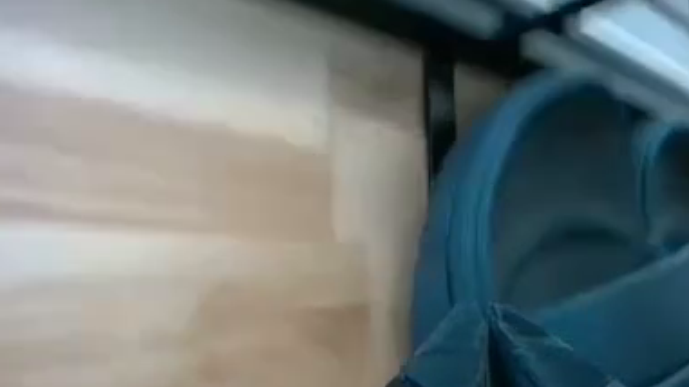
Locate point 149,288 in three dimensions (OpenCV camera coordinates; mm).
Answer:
(-35, 17, 111)

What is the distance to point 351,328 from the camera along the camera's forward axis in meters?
0.14

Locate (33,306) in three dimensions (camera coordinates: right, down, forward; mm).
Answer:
(-49, 18, 101)

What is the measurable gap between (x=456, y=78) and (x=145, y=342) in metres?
0.11

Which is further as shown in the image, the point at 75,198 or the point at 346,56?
the point at 346,56

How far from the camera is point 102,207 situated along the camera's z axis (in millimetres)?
110

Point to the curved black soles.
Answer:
(644, 286)

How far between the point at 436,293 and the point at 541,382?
60mm

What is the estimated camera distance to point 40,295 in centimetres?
10.2

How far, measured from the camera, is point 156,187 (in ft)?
0.38

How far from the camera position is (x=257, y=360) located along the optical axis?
121mm

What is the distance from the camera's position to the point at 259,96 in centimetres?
13.3

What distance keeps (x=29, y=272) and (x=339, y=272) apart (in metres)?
0.06

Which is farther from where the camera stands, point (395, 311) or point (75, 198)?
point (395, 311)

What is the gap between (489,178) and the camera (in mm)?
138

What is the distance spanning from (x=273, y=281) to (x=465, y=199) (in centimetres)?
4.7

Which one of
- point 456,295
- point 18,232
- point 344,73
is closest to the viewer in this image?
point 18,232

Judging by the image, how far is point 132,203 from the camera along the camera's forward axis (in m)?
0.11
